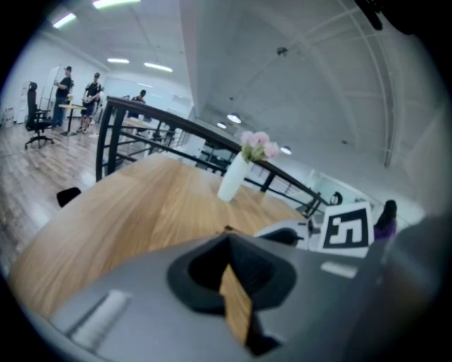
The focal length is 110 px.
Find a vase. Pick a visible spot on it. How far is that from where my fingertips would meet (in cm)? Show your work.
Where the fingertips would meet: pixel (234, 230), depth ≈ 11.0 cm
Vase: pixel (237, 171), depth ≈ 39.2 cm
Ahead = object depth - fingertip depth = 39.2 - 11.0 = 28.2 cm
Right of the fingertips ≈ 3.1 cm
Down from the fingertips ≈ -8.9 cm
Straight-line distance = √(ahead² + right² + down²) = √(28.2² + 3.1² + (-8.9)²) = 29.7 cm
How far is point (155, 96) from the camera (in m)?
3.082
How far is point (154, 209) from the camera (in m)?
0.215
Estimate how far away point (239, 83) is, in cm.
279.0
